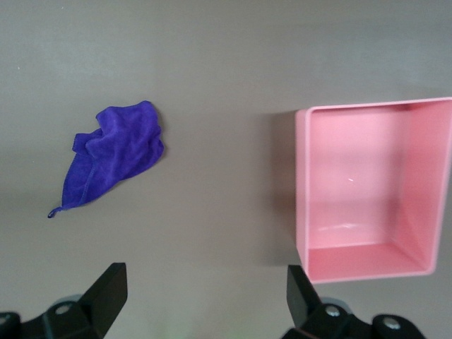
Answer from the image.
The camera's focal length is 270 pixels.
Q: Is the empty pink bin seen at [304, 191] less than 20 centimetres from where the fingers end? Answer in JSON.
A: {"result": false}
